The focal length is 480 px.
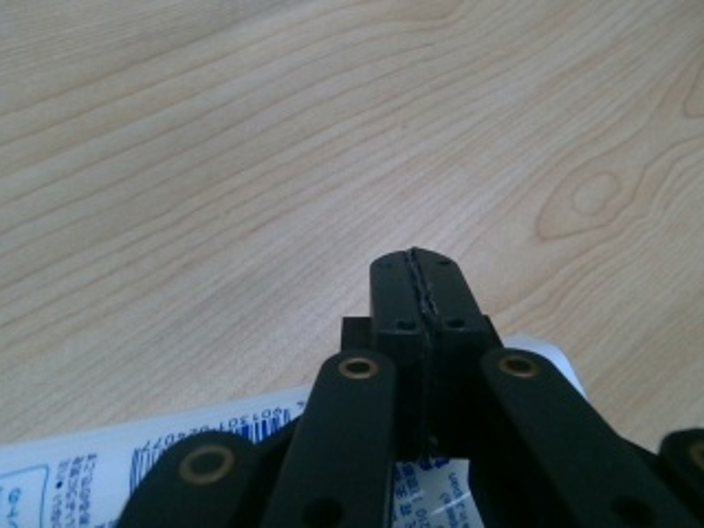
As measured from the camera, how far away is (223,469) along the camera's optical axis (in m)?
0.055

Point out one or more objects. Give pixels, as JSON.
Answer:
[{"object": "white packet", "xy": [58, 480]}]

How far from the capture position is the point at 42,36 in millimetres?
162

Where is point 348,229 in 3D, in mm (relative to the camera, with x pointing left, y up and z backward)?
(1, 11, -148)

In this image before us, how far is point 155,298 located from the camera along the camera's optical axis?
131 millimetres

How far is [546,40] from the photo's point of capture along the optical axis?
0.198 meters

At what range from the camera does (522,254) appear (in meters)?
0.153

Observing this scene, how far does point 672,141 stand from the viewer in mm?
184

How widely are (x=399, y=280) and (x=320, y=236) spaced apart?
56 millimetres

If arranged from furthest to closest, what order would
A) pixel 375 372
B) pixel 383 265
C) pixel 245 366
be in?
pixel 245 366, pixel 383 265, pixel 375 372

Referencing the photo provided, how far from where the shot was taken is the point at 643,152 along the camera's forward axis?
180 mm

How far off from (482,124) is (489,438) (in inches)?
5.22

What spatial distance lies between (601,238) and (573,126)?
4.8cm

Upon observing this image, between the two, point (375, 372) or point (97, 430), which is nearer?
point (375, 372)

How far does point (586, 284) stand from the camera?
15.2cm

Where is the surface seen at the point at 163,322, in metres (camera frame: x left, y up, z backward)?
(0.050, -0.016, -0.129)

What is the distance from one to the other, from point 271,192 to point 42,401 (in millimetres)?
82

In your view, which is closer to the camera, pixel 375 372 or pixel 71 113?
pixel 375 372
